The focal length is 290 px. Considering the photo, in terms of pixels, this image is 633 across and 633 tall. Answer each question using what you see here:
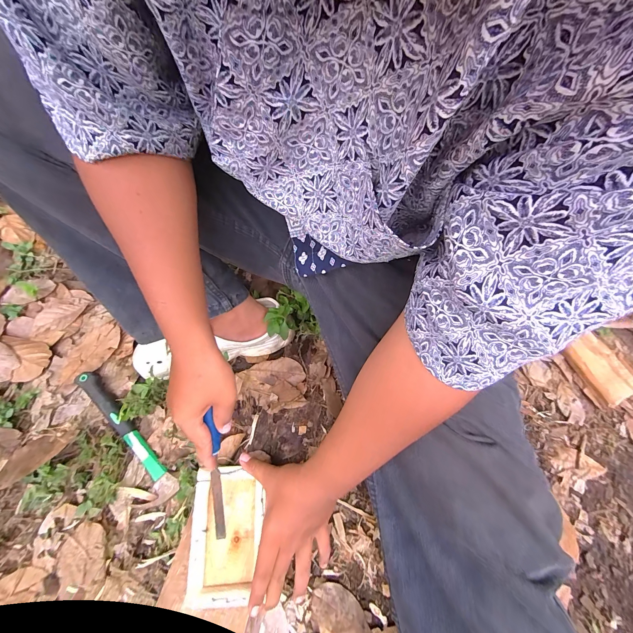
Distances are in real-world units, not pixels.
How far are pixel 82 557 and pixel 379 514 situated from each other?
0.412 m

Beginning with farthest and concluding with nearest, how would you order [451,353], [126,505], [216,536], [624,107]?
[126,505], [216,536], [451,353], [624,107]

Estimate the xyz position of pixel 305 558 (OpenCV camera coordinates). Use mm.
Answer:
(-13, 301, 361)

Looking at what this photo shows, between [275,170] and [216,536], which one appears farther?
[216,536]

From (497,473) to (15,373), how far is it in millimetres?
739

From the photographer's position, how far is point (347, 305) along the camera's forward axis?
0.321 metres

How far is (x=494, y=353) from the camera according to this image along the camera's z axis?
7.29 inches

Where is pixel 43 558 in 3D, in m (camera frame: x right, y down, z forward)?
(-0.374, 0.332, 0.398)

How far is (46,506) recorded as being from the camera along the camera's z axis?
414 millimetres

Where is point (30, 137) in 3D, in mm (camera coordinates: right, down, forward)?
(-267, -167, 271)

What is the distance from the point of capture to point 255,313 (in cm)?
50.1

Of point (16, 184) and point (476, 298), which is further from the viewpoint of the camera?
point (16, 184)

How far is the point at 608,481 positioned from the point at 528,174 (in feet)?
2.075

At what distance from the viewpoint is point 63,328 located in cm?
56.9

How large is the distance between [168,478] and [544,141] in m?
0.545

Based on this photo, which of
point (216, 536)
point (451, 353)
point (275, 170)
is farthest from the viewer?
point (216, 536)

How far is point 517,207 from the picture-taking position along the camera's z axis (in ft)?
0.428

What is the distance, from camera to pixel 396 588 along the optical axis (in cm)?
30.6

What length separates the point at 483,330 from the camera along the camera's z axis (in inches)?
7.16

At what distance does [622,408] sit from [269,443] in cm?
65.3

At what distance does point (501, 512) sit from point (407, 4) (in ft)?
1.175

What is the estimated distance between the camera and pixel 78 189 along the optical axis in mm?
315

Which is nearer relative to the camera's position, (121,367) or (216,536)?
(216,536)
